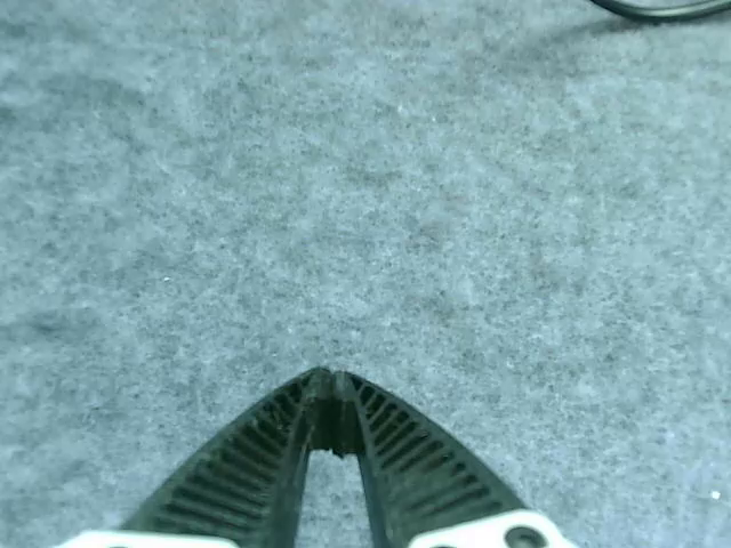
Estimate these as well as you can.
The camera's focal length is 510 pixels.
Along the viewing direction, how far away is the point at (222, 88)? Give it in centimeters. 15.6
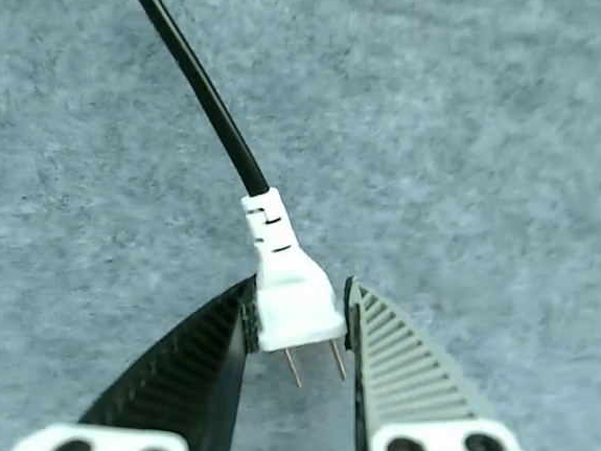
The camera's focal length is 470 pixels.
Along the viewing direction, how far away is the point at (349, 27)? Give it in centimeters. 12.8
